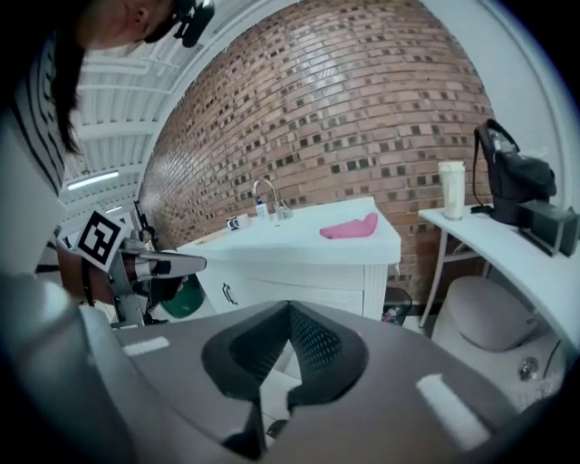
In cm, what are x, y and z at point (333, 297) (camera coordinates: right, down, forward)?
(12.7, 19.9, 39.1)

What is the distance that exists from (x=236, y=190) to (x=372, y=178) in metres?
0.93

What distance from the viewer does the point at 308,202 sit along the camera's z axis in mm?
814

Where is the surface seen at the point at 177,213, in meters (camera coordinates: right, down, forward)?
(-1.644, -0.285, 1.622)

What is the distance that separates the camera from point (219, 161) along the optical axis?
98.4cm

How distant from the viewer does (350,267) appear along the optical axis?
1.098 feet

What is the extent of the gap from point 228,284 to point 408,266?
1.04 meters

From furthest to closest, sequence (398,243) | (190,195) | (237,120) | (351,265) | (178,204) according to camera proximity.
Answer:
(178,204)
(190,195)
(237,120)
(351,265)
(398,243)

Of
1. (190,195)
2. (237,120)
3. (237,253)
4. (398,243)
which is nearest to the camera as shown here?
(398,243)

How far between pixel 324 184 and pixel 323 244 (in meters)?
0.54

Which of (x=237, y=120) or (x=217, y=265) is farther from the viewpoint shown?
(x=237, y=120)

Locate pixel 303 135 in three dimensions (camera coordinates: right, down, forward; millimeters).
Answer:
(65, -561, 688)

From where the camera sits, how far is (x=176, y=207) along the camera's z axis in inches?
62.51

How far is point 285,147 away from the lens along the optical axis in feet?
2.46

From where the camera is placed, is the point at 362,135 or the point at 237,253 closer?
the point at 237,253

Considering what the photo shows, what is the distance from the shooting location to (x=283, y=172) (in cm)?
81.1

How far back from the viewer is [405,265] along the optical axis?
27.12 inches

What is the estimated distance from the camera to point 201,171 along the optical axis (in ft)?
3.66

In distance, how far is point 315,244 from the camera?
0.32 meters

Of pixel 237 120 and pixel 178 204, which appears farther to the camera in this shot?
pixel 178 204

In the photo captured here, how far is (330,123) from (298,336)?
87.6 centimetres

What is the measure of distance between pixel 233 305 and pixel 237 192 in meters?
0.81

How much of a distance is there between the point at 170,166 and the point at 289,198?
1.81 m
